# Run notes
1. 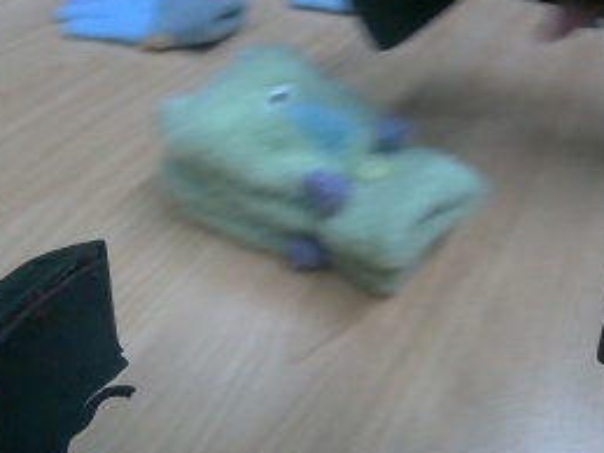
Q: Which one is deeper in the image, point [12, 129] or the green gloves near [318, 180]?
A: point [12, 129]
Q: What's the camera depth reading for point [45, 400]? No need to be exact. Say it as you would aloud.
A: seventy millimetres
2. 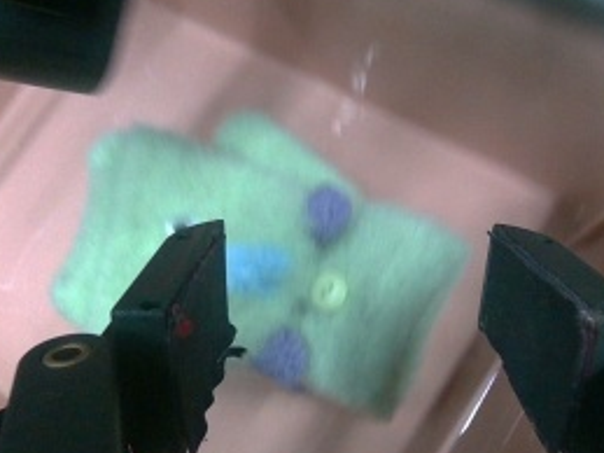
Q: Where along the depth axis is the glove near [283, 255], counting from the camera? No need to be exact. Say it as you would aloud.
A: one hundred forty-five millimetres
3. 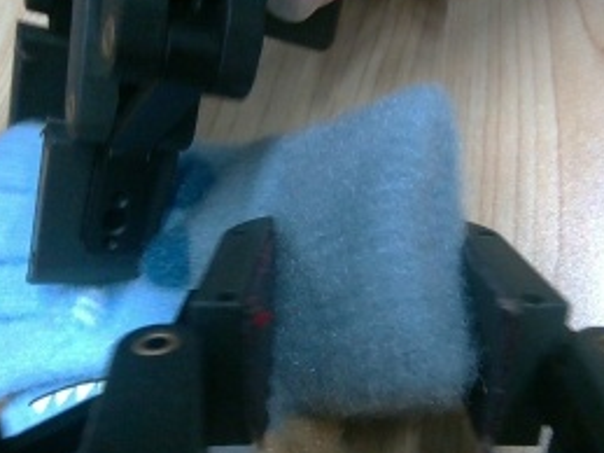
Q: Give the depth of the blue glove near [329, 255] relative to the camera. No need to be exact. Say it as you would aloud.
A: eighty-seven millimetres
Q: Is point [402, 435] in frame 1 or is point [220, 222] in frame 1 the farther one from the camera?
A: point [220, 222] in frame 1
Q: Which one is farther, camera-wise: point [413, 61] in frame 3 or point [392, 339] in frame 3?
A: point [413, 61] in frame 3
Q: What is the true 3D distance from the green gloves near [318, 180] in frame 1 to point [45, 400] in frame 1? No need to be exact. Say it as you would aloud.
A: one hundred nineteen millimetres
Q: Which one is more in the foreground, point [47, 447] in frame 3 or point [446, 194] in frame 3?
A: point [47, 447] in frame 3
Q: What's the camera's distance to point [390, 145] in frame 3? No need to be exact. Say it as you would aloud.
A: eighty-eight millimetres
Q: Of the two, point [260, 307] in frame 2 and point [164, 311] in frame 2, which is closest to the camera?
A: point [164, 311] in frame 2
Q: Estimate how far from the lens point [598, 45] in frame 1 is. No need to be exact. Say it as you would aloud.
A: three hundred fifty millimetres
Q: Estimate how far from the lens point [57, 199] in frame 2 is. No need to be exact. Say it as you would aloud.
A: two hundred twenty millimetres
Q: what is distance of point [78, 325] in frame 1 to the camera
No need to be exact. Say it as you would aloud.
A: seventy-eight millimetres
